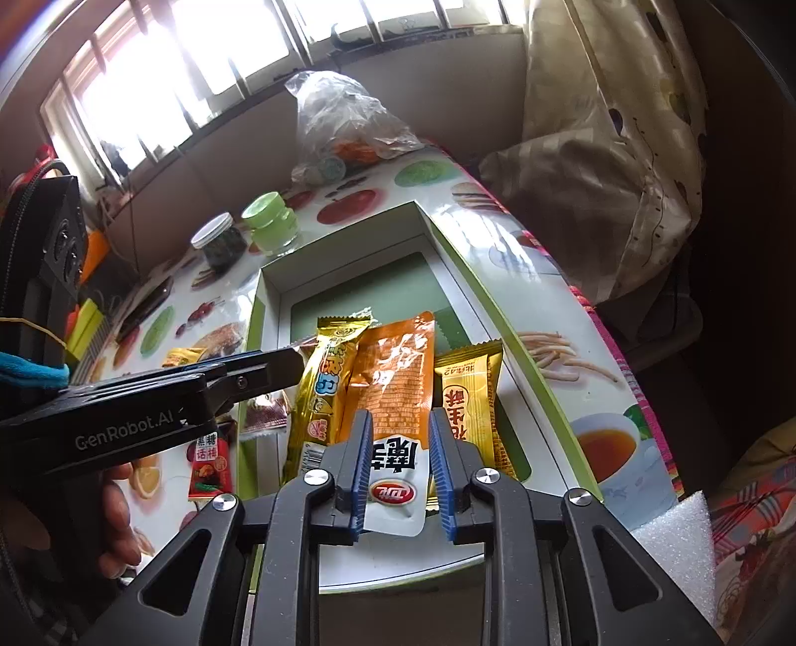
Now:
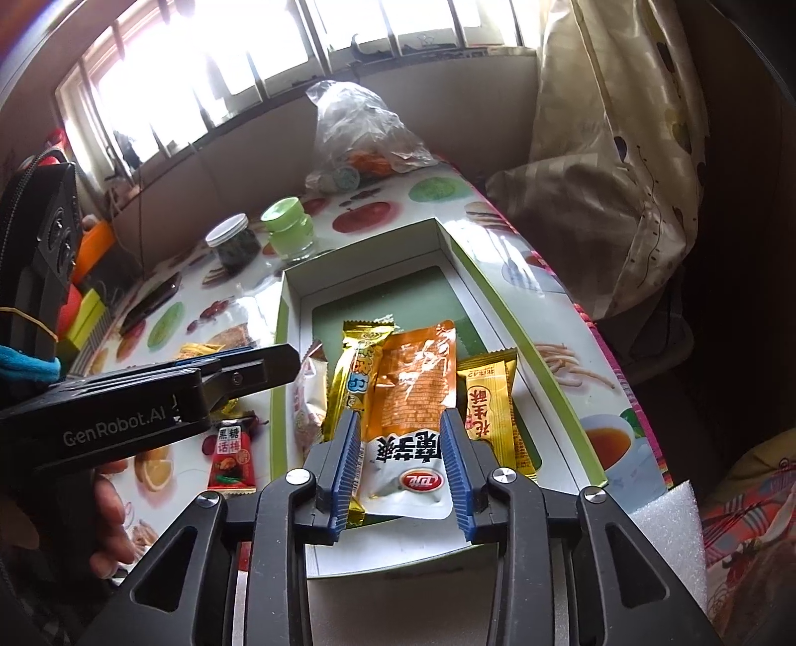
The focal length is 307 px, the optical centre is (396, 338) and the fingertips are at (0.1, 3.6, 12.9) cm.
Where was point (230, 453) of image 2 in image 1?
[207, 460]
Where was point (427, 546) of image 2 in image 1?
[401, 564]
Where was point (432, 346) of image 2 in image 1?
[410, 341]
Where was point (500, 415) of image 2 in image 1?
[479, 420]
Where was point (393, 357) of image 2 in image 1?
[369, 353]
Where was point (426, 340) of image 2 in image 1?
[404, 334]
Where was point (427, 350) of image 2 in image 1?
[404, 345]
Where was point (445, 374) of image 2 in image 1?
[421, 372]
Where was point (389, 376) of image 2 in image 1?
[364, 375]
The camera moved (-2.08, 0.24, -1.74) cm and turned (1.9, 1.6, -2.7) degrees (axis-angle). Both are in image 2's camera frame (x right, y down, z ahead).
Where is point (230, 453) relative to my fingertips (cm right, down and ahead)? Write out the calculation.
Match in image 1: (207, 460)
Lens distortion: too large to triangulate
Depth by eye ~ 17.5 cm
Right of the camera ~ -11.3 cm
Down from the camera ~ 7.8 cm
Offset = (right, down, depth) - fingertips = (-11.3, 7.8, 17.5) - (0.1, 3.6, 12.9) = (-11.4, 4.2, 4.6) cm
Would the fingertips close on that exact spot? no
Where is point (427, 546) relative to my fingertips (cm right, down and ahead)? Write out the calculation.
Match in image 1: (401, 564)
Lens distortion: too large to triangulate
Depth by eye ~ 12.5 cm
Right of the camera ~ 1.5 cm
Down from the camera ~ 10.3 cm
Offset = (right, down, depth) - fingertips = (1.5, 10.3, 12.5) - (0.1, 3.6, 12.9) = (1.4, 6.7, -0.4) cm
Would the fingertips close on that exact spot? no
